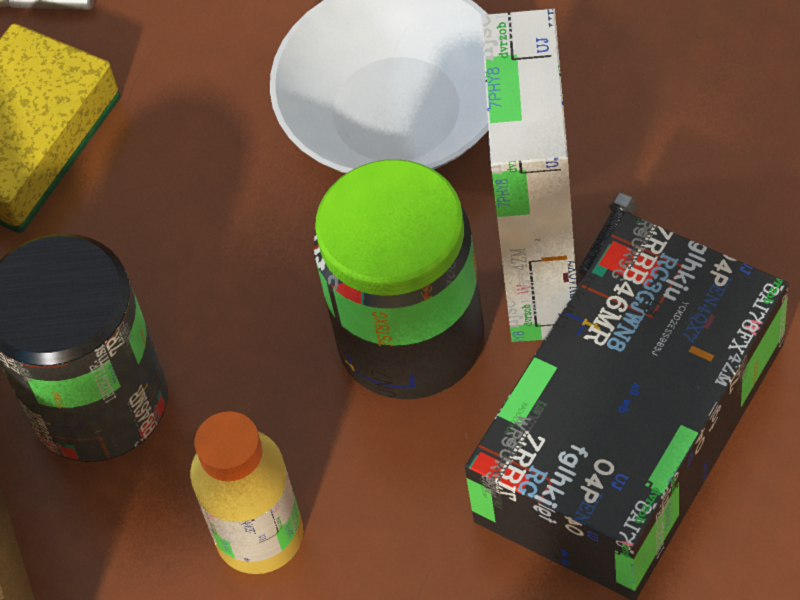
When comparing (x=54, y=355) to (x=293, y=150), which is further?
(x=293, y=150)

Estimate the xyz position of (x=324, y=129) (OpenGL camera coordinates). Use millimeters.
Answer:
(-41, 94, -1292)

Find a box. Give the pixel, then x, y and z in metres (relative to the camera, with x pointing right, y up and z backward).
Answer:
[628, 404], at (0.109, -0.050, -1.124)

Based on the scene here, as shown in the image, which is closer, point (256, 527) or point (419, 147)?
point (256, 527)

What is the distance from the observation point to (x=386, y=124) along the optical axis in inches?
50.97

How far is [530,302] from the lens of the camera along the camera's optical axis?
3.892 ft

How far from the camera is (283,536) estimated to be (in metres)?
1.147

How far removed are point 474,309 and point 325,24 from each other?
0.721ft

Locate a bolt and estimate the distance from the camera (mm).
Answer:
(617, 210), 1244 mm

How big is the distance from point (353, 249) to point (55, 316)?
0.481 feet

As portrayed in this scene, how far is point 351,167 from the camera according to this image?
1265 millimetres

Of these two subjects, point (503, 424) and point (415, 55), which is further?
point (415, 55)

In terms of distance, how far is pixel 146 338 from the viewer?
3.841ft

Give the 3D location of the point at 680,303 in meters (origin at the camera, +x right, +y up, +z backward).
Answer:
(0.137, -0.002, -1.149)

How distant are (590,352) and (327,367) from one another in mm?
155

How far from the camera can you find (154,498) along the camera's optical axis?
1.195 metres

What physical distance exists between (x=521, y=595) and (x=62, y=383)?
24.6cm

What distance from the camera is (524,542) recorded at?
1.154 meters

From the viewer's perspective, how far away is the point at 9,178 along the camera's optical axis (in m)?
1.265
